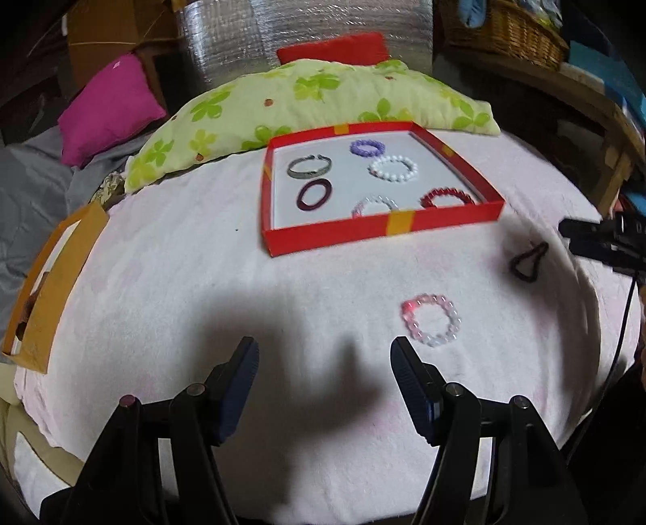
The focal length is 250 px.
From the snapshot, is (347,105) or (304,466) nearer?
(304,466)

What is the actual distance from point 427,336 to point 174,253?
0.28 metres

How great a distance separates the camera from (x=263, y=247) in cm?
24.8

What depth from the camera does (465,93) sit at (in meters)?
0.74

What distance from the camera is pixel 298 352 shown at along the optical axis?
0.585ft

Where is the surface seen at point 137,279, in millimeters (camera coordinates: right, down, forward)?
(-228, 3, 243)

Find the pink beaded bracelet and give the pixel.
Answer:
(431, 320)

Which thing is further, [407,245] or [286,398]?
[407,245]

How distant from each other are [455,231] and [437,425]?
0.22 metres

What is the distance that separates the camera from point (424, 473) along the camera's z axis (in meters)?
0.12

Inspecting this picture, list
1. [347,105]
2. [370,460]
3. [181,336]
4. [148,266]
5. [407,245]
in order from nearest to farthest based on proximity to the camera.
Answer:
1. [370,460]
2. [181,336]
3. [407,245]
4. [148,266]
5. [347,105]

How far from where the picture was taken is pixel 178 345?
7.43 inches

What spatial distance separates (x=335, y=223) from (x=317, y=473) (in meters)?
0.20

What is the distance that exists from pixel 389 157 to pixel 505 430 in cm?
34.7

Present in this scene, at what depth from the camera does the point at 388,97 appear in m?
0.38

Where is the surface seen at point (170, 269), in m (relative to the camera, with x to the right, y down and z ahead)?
(-0.174, -0.010, 0.245)

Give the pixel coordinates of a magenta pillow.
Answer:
(107,107)

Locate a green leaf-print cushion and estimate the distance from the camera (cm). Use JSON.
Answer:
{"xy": [323, 96], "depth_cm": 38.8}

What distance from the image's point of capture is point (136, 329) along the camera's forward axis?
0.20m

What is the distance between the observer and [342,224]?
216 millimetres
